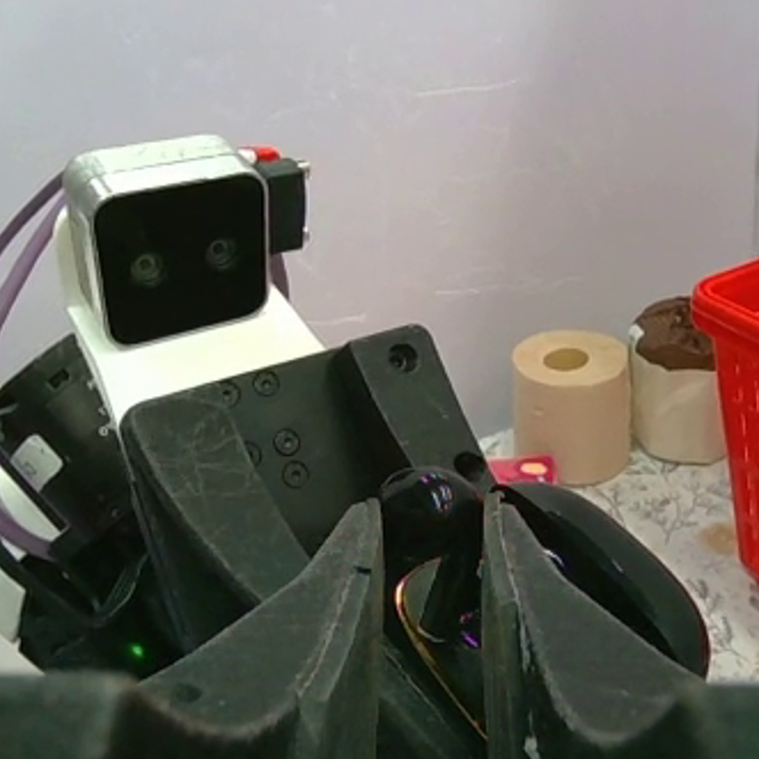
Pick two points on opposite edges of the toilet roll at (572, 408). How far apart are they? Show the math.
Actual span ≈ 10.1 cm
Opposite edges: (514, 408), (629, 408)
Span in pixels = 629 − 514 = 115 px
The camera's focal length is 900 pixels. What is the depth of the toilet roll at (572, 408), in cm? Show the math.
Distance = focal length × actual span / span in pixels = 900 × 10.1 / 115 = 79.0 cm
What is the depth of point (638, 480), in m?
0.819
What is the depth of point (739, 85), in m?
0.901
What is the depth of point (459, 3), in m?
0.759
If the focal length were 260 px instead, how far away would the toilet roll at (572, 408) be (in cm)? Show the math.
Distance = focal length × actual span / span in pixels = 260 × 10.1 / 115 = 22.8 cm
